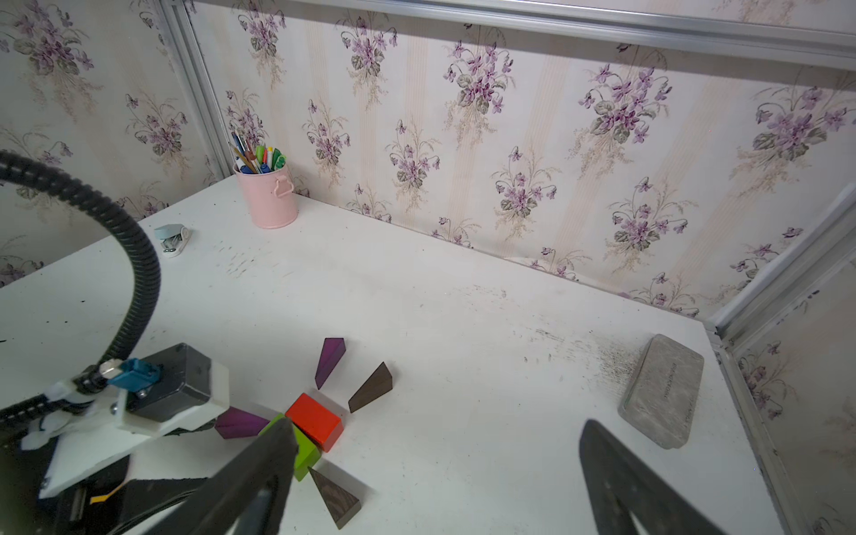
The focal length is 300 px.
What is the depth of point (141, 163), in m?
0.645
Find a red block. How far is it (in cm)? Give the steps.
Location: (319, 424)
Endpoints: (294, 402), (337, 439)
Apparent span = √((337 − 294)² + (439 − 402)²) = 57 px
Physical span ≈ 6.5 cm
Distance = focal length × physical span ÷ apparent span = 300 × 6.5 ÷ 57 = 34.2 cm
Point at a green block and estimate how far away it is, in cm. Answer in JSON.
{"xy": [307, 458], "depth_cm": 32.1}
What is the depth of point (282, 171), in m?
0.604
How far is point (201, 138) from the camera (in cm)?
74.4
